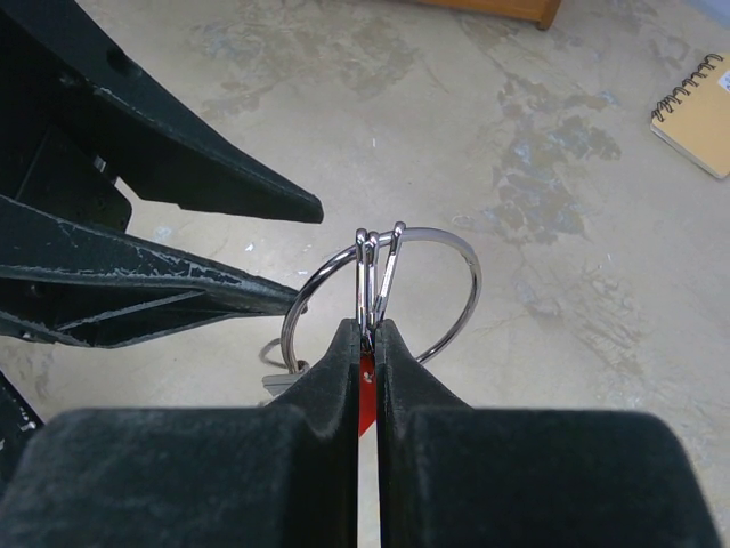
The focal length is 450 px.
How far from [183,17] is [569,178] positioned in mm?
427

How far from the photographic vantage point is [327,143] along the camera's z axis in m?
0.43

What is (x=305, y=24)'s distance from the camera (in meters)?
0.46

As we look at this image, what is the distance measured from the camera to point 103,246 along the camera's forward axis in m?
0.12

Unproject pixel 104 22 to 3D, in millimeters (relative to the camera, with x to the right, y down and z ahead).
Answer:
(-286, -274, 471)

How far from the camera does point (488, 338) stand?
37.6 cm

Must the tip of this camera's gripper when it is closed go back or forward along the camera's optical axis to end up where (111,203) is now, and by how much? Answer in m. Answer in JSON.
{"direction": "forward", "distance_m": 0.019}

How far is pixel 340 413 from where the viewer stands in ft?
0.24

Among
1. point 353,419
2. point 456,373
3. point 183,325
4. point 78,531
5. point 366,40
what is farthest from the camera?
point 366,40

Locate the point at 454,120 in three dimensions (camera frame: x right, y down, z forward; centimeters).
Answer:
(7.8, -15.2, 42.6)

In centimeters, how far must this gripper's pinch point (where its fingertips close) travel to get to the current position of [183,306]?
6.7

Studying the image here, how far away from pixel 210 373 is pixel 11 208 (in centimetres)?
29.5

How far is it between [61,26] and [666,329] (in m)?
0.43

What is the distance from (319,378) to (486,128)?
15.20 inches

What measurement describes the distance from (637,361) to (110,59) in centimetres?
40.1

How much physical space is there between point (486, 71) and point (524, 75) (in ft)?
0.12

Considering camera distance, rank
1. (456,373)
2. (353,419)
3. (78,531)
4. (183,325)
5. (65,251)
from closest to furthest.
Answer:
(78,531) → (353,419) → (65,251) → (183,325) → (456,373)

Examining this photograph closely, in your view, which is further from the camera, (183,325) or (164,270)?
(183,325)

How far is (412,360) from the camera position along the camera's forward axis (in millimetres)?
105

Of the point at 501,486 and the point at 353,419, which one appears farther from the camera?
the point at 353,419

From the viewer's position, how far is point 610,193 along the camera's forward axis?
402mm

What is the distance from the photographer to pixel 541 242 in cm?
39.4

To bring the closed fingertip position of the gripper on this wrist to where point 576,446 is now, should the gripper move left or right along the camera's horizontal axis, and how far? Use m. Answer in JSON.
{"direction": "right", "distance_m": 0.016}

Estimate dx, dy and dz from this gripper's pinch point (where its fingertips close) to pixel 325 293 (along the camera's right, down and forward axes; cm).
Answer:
(-4.0, -0.4, 24.2)

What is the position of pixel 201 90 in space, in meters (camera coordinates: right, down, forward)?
(-0.172, -0.190, 0.446)

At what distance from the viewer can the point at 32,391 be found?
382 mm

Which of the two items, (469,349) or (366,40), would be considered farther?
(366,40)
